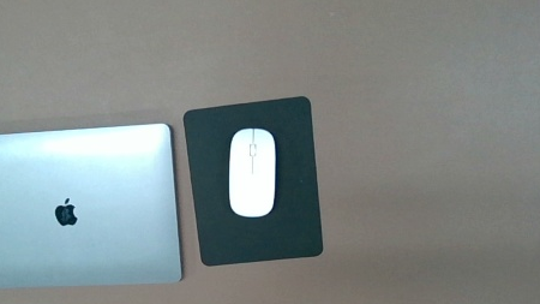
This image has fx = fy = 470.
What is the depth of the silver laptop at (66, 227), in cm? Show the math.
True size ≈ 20.9 cm
Edge pixels: (60, 131), (70, 285)
Apparent size = sqrt((70 - 60)^2 + (285 - 131)^2) = 154 px
Depth = focal length * true size / apparent size = 470 * 20.9 / 154 = 63.8 cm
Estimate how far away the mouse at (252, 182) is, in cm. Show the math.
True size ≈ 11.1 cm
Edge pixels: (252, 129), (252, 216)
Apparent size = 216 - 129 = 87 px
Depth = focal length * true size / apparent size = 470 * 11.1 / 87 = 60.0 cm
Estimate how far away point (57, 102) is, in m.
0.61
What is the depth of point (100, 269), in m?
0.64
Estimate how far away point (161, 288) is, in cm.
64.2
